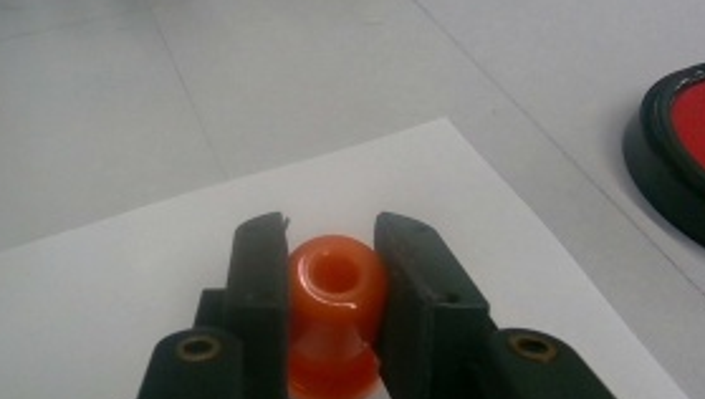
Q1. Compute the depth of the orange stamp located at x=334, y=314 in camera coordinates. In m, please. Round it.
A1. about 0.08 m

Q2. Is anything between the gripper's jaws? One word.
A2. Yes

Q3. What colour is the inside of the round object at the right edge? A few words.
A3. Red, with a dark rim

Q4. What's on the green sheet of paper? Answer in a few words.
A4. The paper is white, not green.

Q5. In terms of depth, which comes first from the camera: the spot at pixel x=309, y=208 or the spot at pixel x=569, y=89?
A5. the spot at pixel x=309, y=208

